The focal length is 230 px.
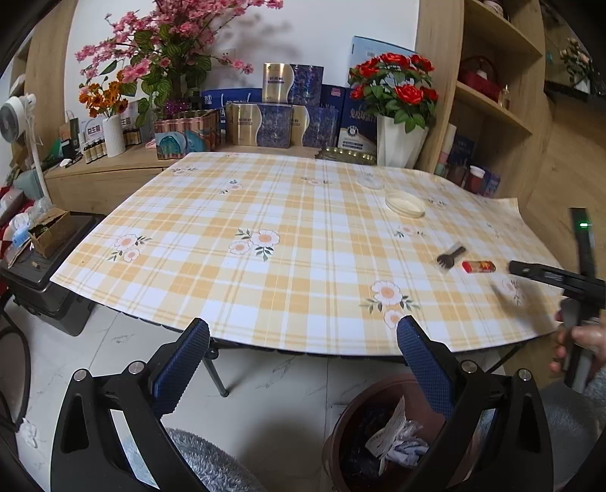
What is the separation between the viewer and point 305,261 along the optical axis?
285 millimetres

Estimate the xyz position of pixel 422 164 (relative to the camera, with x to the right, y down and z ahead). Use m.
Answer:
(0.408, -0.296, 0.671)

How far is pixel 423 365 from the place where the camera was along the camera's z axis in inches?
3.00

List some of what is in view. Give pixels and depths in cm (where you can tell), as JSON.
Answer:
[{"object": "fork", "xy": [450, 257], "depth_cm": 32.5}, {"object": "wrapper", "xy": [478, 267], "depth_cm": 31.0}, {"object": "brown bin", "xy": [378, 435], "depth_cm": 27.2}, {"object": "black case", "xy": [49, 272]}, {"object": "clear lid", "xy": [370, 181]}]

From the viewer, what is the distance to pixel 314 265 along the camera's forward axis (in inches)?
11.10

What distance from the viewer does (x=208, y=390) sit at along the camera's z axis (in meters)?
0.55

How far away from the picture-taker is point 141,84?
62.0 cm

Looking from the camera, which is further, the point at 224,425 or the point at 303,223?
the point at 224,425

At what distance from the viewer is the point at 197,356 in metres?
0.09

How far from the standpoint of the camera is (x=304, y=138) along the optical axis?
2.664ft

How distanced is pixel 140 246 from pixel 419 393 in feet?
1.71

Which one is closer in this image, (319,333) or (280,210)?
(319,333)

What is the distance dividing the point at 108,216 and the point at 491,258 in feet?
2.40

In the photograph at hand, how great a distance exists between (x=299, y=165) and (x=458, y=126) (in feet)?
2.75

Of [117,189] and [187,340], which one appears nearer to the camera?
[187,340]

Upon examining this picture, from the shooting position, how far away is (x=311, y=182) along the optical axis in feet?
1.57

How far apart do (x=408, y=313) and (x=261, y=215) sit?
0.829 ft

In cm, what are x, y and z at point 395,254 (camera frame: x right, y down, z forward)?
(13.5, 0.5, 31.5)
